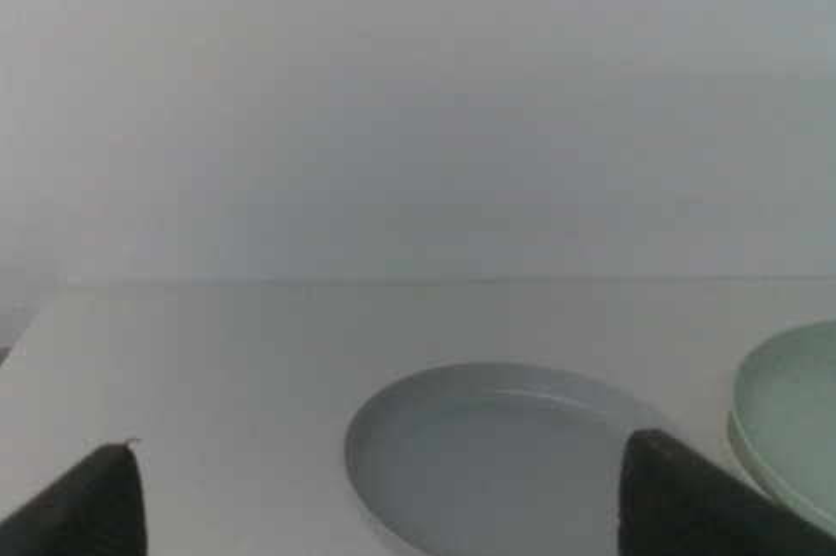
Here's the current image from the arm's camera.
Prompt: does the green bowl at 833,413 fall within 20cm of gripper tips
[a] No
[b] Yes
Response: [a]

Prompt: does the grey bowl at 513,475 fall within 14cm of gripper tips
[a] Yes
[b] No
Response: [b]

